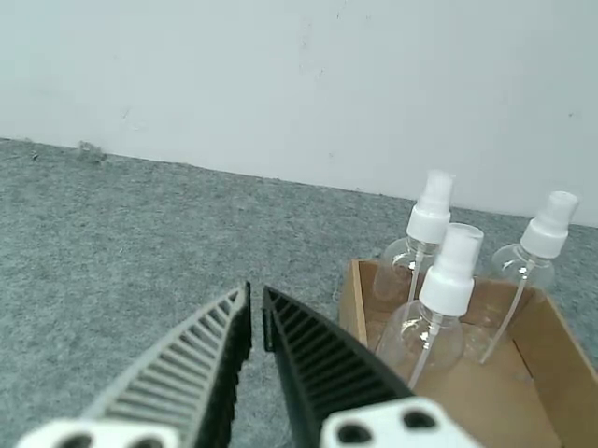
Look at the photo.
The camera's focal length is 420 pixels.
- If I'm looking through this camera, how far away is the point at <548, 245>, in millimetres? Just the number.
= 297
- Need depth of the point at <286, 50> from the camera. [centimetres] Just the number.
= 46
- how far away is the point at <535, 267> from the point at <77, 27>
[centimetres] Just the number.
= 49
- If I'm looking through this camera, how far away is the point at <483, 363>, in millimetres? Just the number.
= 359
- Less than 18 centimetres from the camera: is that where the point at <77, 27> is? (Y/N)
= N
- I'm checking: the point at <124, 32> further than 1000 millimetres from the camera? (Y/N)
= N
